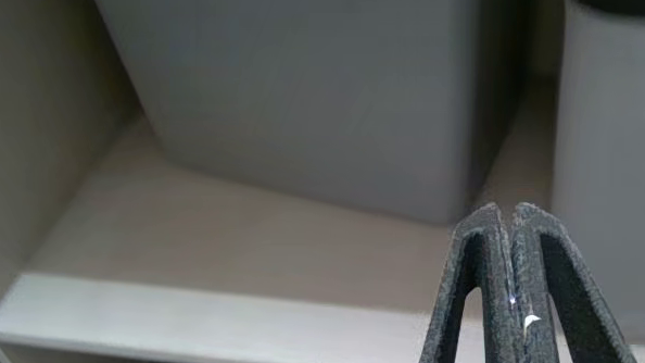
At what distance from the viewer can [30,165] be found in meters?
0.710

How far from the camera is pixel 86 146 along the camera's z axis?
790mm

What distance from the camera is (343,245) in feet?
2.240

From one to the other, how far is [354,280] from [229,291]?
113mm

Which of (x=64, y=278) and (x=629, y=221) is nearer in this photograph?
(x=629, y=221)

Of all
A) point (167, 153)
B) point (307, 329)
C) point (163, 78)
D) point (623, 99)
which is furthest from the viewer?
point (167, 153)

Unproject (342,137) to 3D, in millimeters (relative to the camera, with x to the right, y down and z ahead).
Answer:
(20, -39, 643)

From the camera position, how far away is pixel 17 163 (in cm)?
69.5

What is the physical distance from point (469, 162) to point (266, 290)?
21.7 cm

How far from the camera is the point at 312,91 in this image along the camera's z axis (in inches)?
24.30

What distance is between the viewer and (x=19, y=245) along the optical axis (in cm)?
69.8

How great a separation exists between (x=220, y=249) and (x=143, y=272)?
72 millimetres

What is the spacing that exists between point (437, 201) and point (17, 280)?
1.287ft

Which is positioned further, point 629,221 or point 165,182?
point 165,182

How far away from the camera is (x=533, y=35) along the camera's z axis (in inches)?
31.87

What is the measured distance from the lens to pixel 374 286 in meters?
0.640

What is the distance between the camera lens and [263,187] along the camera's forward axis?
29.69 inches

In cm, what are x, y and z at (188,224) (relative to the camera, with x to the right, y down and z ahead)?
(-12.9, 4.3, 73.1)

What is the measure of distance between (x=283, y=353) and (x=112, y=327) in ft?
0.512

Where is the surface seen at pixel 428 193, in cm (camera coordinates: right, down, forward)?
(9.8, 1.1, 64.9)

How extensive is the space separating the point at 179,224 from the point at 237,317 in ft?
0.460

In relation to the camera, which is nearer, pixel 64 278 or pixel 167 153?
pixel 64 278

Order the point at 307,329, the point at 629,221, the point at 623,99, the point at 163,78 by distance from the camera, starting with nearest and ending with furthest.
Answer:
the point at 623,99
the point at 629,221
the point at 307,329
the point at 163,78
